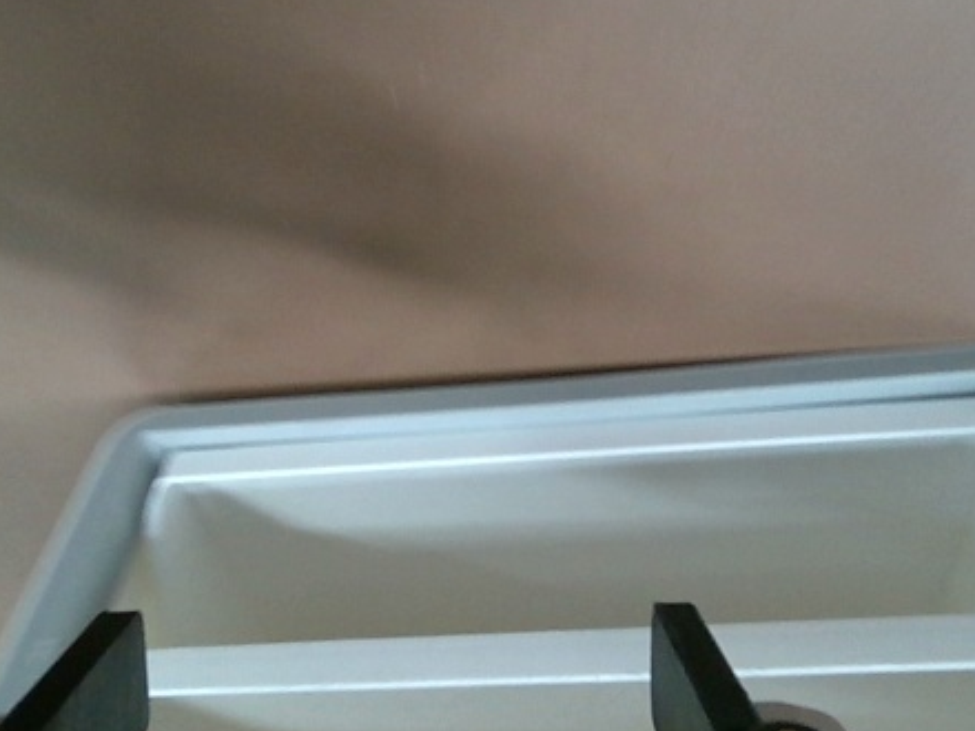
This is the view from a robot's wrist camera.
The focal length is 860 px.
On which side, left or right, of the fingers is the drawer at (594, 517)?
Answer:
Confirmed: right.
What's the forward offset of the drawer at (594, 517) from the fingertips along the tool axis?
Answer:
I'd say 8.4 cm.
